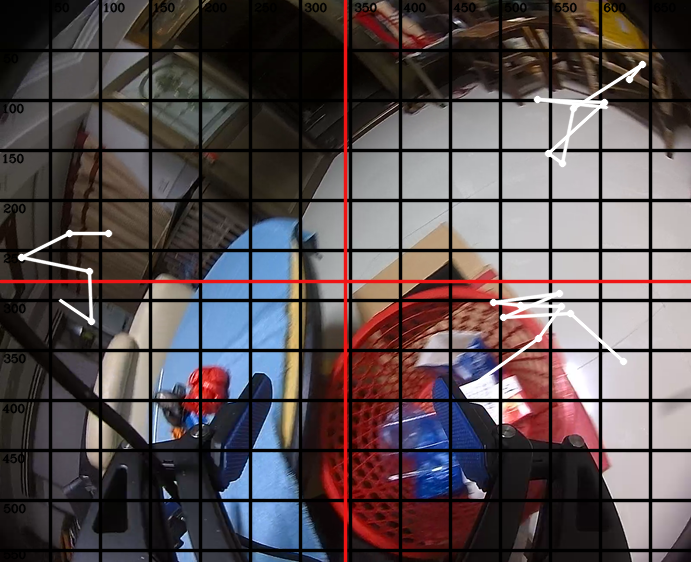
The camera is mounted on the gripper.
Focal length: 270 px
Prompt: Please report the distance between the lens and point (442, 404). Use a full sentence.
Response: Seen from the camera, point (442, 404) lies at a depth of 10.5 centimeters.

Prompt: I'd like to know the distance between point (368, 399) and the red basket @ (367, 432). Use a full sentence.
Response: From point (368, 399) to the red basket @ (367, 432) it is 4.1 centimeters.

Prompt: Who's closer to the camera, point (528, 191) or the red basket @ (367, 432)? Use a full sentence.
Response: In the comparison between point (528, 191) and the red basket @ (367, 432), the closer to the camera is the red basket @ (367, 432).

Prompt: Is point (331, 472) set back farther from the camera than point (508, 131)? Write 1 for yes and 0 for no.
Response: 0

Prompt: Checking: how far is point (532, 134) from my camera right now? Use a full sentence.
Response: The distance between the lens and point (532, 134) is 86.0 centimeters.

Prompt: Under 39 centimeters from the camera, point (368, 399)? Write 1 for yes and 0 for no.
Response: 1

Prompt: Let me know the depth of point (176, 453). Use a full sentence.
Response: Seen from the camera, point (176, 453) lies at a depth of 6.1 centimeters.

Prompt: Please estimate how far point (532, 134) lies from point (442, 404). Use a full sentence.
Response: From point (532, 134) to point (442, 404) it is 142.8 centimeters.

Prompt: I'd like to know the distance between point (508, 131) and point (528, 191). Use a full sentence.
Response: The vector from point (508, 131) to point (528, 191) has a length of 49.2 centimeters.

